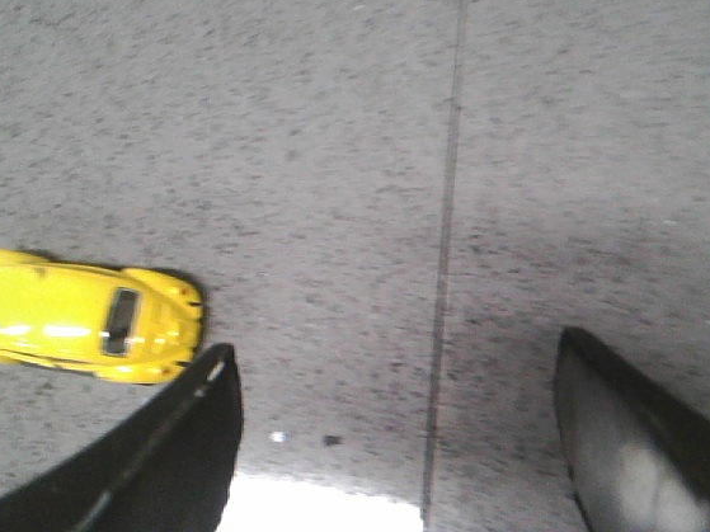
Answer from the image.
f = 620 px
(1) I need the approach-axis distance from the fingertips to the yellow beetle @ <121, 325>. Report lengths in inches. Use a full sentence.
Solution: Along the tool axis, the yellow beetle @ <121, 325> sits beyond the tool tip by 4.7 in.
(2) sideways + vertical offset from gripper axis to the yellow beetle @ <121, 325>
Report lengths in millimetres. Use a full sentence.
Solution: To center the yellow beetle @ <121, 325> on the tool axis, the gripper moves 112 mm to the left and 59 mm down.
